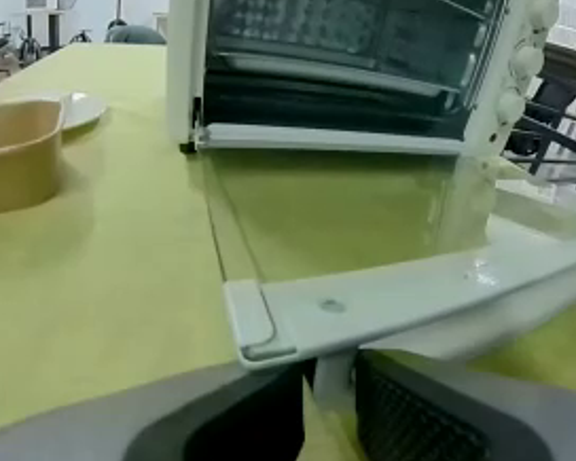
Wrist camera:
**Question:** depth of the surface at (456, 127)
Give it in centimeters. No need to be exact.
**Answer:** Along the camera's viewing axis, the surface at (456, 127) is 37 centimetres out.

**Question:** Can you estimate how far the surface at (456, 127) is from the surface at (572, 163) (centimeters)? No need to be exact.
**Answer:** The estimated distance from the surface at (456, 127) to the surface at (572, 163) is 282 centimetres.

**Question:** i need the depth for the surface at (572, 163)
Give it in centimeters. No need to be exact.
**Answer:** The depth at the surface at (572, 163) is 207 centimetres.

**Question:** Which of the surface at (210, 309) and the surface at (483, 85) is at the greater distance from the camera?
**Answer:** Between the surface at (210, 309) and the surface at (483, 85), the more distant from the lens is the surface at (483, 85).

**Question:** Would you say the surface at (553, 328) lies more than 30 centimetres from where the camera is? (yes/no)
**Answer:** No.

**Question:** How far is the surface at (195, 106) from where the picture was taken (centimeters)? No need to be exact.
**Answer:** The estimated depth of the surface at (195, 106) from the camera is 25 centimetres.

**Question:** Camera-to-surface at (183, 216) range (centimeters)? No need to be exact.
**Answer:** The distance between the lens and the surface at (183, 216) is 22 centimetres.

